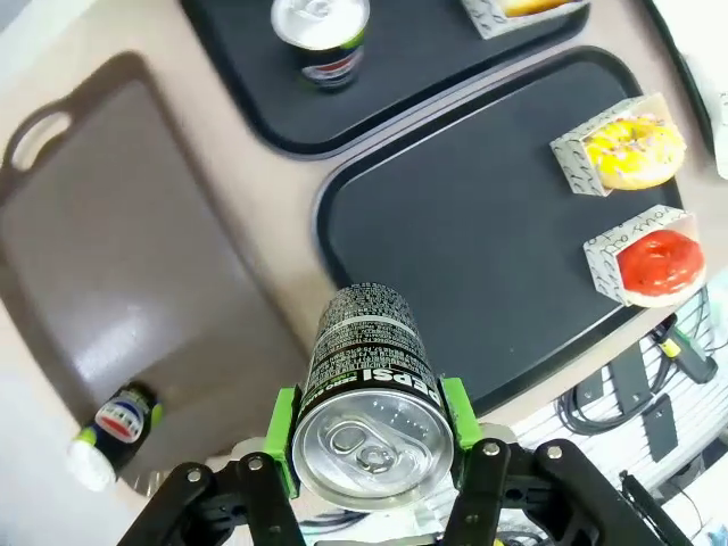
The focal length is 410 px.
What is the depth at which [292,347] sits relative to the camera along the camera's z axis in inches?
14.14

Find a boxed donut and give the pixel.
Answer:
(526,13)

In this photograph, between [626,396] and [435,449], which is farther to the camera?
[626,396]

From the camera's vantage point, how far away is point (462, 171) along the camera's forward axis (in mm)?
328

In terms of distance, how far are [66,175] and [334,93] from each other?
267mm

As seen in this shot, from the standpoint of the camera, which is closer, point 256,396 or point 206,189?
point 206,189

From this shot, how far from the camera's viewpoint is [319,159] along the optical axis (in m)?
0.323

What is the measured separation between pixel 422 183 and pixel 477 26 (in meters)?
0.149

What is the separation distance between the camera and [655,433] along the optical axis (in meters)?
0.579

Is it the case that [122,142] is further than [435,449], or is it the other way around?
[122,142]

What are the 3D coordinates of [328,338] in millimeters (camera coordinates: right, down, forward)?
(-13, 22, 154)

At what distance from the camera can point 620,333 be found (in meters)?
0.370

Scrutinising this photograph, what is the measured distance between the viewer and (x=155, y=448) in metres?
0.386

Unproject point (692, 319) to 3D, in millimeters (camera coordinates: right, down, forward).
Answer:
(556, 68, 538)

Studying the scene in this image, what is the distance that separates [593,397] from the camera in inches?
21.17

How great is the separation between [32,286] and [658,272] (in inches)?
23.45

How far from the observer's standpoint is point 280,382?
0.367m

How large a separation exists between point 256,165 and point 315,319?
0.459ft
